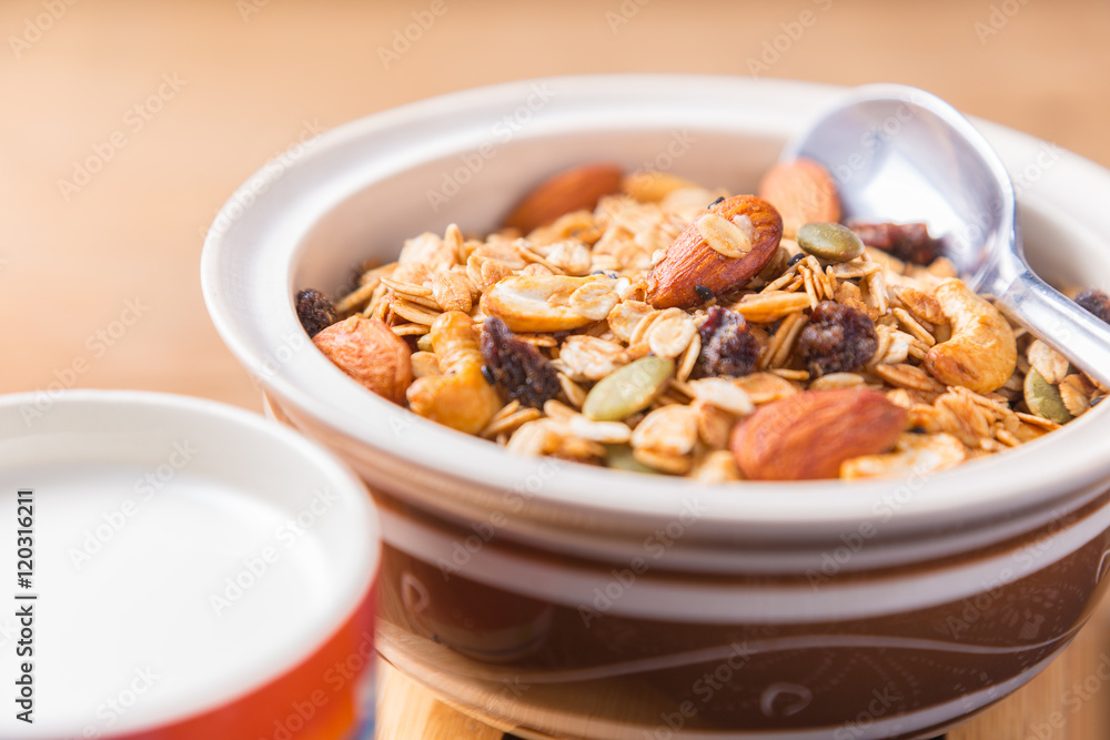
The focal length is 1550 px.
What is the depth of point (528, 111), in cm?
27.4
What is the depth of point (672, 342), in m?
0.205
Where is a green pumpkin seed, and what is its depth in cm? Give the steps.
Pixel: (627, 389)
Endpoints: (585, 414), (674, 362)
Size in the image = sqrt((674 - 585)^2 + (414 - 362)^2) = 103 px
Real size ≈ 1.3 cm
Depth = focal length * real size / size in the image = 1550 * 1.3 / 103 = 19.6 cm
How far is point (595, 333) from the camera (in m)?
0.215
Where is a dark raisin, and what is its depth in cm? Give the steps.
Pixel: (517, 365)
Endpoints: (482, 323), (548, 399)
Size in the image = sqrt((548 - 482)^2 + (399 - 323)^2) = 101 px
Real size ≈ 1.3 cm
Depth = focal length * real size / size in the image = 1550 * 1.3 / 101 = 20.0 cm
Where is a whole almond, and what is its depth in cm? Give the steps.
Pixel: (815, 434)
Endpoints: (733, 454), (906, 412)
Size in the image = sqrt((906 - 733)^2 + (454 - 412)^2) = 178 px
Real size ≈ 2.2 cm
Depth = focal length * real size / size in the image = 1550 * 2.2 / 178 = 19.2 cm
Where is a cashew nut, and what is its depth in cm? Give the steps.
Pixel: (456, 378)
Endpoints: (451, 311), (460, 431)
Size in the image = sqrt((460 - 451)^2 + (431 - 311)^2) = 120 px
Real size ≈ 1.6 cm
Depth = focal length * real size / size in the image = 1550 * 1.6 / 120 = 20.7 cm
